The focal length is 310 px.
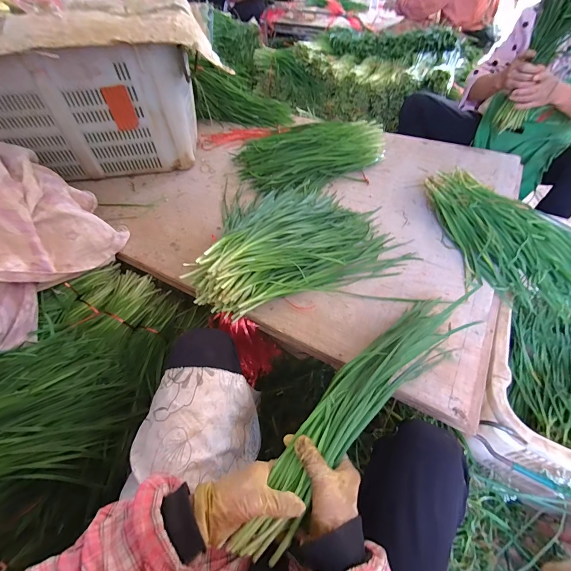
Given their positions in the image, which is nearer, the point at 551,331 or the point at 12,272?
the point at 12,272

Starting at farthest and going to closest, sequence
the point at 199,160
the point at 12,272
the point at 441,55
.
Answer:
the point at 441,55
the point at 199,160
the point at 12,272

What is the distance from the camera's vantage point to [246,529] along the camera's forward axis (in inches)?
13.84

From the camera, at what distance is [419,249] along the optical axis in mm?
700

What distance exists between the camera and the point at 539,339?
80.4 cm

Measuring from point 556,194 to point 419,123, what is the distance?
51.1 centimetres

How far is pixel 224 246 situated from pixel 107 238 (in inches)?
12.62

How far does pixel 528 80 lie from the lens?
789mm

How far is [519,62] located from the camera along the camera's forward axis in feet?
2.58

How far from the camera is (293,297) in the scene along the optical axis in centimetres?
62.0

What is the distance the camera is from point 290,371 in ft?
2.96

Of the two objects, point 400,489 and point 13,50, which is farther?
point 13,50

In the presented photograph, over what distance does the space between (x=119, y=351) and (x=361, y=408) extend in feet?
1.76

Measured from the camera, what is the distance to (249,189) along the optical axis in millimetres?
883

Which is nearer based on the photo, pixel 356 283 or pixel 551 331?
pixel 356 283

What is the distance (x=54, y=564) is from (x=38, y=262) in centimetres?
50.3

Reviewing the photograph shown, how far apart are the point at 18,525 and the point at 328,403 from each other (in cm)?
60.8

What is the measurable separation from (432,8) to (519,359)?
215.2 centimetres

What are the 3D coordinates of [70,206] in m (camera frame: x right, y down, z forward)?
(-0.458, -0.167, 0.651)

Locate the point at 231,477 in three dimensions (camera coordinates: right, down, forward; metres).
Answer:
(-0.062, 0.224, 0.356)

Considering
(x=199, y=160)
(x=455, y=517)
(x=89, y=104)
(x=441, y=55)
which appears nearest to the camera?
(x=455, y=517)

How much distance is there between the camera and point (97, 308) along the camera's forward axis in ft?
2.38

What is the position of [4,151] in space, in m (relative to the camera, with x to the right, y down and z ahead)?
(-0.650, -0.309, 0.705)
